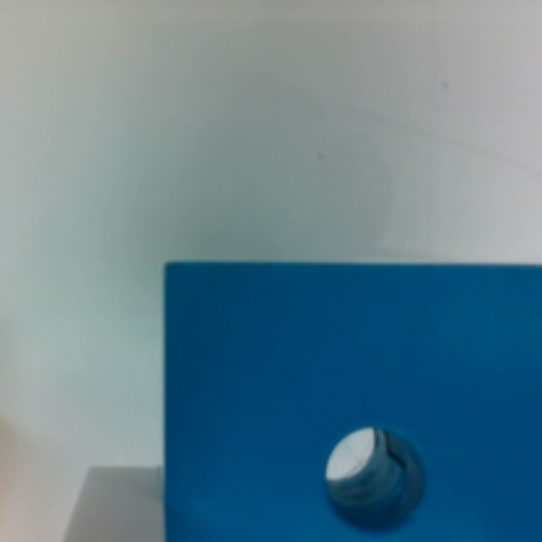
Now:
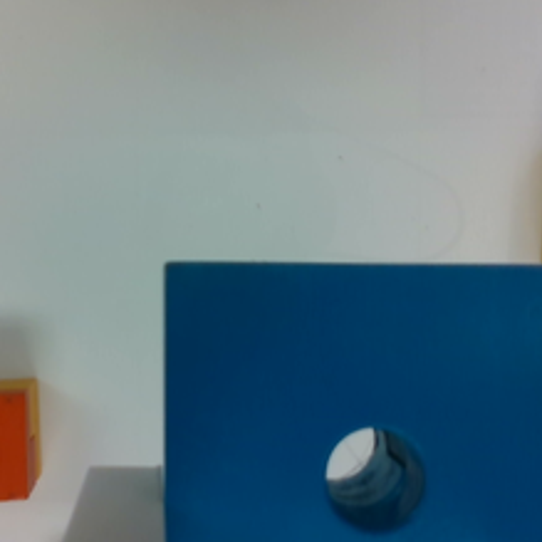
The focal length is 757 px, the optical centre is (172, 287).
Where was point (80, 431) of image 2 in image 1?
[48, 489]
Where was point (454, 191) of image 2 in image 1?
out of view
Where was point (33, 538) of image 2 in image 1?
out of view
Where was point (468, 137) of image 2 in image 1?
out of view
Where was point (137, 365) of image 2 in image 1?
[133, 391]
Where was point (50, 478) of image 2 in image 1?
out of view
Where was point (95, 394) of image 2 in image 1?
[71, 434]
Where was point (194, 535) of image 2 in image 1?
moved
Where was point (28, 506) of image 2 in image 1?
out of view
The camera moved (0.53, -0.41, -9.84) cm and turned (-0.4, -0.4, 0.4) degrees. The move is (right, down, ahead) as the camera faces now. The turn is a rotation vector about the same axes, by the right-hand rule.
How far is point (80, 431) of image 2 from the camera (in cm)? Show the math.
In image 1: (48, 489)
Lens distortion: small
Corrected for the turn = (48, 489) rotated by (0.4, 0.4, -0.4) degrees = (55, 484)
Parallax in y = 484 − 431 = 53 px
Pixels from centre = 484 − 287 = 197 px
Depth = (focal length × move down − pixels from centre × move ahead) ÷ parallax = (757 × (-0.41) − 197 × (-9.84)) ÷ 53 = (-310.37 − (-1938.48)) ÷ 53 = 1628.11 ÷ 53 = 30.7 cm
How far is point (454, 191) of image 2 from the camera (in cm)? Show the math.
In image 1: out of view, so can't triangulate
Depth ≈ 30.5 cm
